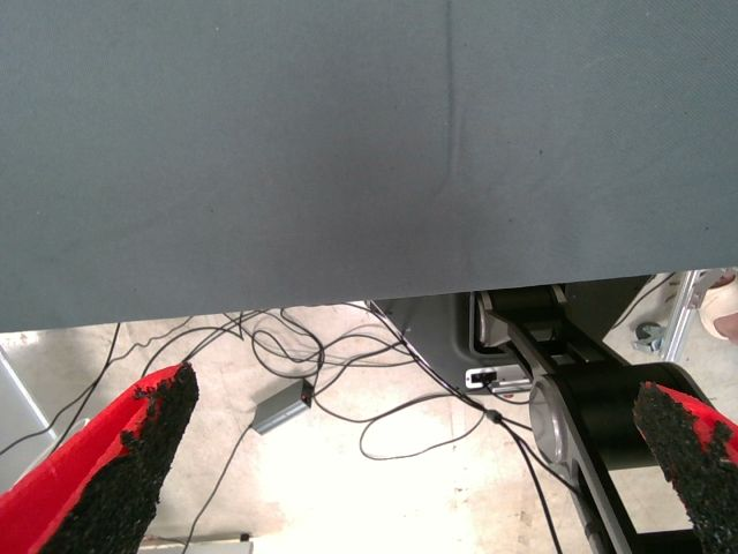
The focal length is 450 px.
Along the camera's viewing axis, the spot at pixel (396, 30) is 19.4 cm out.
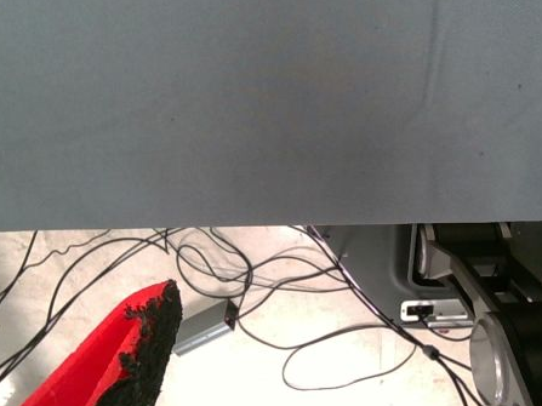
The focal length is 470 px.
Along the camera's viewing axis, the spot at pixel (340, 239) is 94.7 cm out.
